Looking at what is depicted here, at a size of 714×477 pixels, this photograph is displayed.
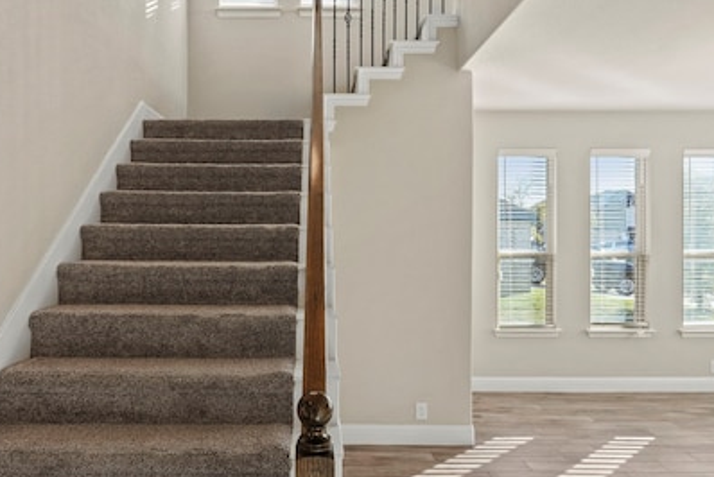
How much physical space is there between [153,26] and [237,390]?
3.36m

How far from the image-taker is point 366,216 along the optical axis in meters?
5.25

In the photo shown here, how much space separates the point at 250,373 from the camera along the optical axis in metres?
2.59

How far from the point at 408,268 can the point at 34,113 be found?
2.93 meters

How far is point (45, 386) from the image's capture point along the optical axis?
2542 millimetres

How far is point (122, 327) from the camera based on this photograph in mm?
2869

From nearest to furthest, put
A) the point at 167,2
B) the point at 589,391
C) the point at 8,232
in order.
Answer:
the point at 8,232 < the point at 167,2 < the point at 589,391

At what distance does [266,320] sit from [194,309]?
357mm

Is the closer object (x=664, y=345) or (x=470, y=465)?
(x=470, y=465)

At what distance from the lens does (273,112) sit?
20.5ft

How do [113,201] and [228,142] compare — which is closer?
[113,201]

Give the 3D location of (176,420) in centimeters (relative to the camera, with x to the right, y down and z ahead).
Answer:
(-64, 65, 256)

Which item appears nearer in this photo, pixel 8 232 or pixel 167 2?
pixel 8 232

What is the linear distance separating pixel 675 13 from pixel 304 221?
2.22 meters

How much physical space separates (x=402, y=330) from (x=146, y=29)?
9.03 ft

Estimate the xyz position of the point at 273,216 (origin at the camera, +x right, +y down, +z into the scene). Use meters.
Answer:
(-0.45, -0.12, 3.88)

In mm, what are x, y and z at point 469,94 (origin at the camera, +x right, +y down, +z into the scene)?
(793, -1030, 5237)

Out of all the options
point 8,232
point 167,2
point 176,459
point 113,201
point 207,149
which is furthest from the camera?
point 167,2

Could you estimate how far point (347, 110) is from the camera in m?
5.23

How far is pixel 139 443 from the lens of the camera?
2301mm

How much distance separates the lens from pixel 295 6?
620cm

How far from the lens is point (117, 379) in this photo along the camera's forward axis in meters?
2.55

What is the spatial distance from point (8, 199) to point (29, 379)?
2.34 ft
